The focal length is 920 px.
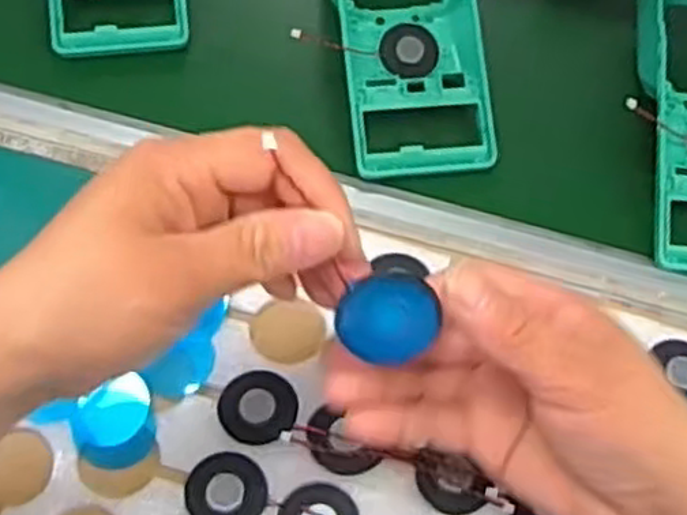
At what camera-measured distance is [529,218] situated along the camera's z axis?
538 mm

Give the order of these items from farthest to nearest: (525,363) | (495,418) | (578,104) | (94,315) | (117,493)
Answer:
(578,104), (117,493), (495,418), (525,363), (94,315)

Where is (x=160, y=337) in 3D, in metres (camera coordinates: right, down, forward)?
(-0.055, 0.024, 0.277)

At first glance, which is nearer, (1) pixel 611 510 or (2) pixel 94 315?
(2) pixel 94 315

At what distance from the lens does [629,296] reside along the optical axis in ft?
1.61

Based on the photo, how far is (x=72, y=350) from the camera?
0.871 feet

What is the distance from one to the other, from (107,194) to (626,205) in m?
0.36

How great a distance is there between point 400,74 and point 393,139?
4.0 centimetres

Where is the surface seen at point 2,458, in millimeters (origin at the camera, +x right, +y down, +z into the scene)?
(-148, 87, 399)

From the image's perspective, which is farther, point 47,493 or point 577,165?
point 577,165

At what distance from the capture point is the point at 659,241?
0.50m

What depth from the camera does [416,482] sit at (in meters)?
0.39

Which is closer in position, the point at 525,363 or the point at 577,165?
the point at 525,363

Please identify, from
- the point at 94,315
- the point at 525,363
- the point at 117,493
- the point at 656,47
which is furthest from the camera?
the point at 656,47

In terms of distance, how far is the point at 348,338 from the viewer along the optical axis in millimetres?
299

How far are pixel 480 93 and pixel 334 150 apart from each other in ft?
0.32

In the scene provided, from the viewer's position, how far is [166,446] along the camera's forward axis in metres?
0.40

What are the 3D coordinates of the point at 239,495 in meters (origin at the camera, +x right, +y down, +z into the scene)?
(-0.044, 0.100, 0.387)

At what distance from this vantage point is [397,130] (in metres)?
0.54

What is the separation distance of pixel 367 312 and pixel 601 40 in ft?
1.26

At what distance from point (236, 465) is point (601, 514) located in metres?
0.16

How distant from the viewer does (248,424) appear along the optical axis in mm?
403

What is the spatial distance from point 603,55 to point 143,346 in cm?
42.8
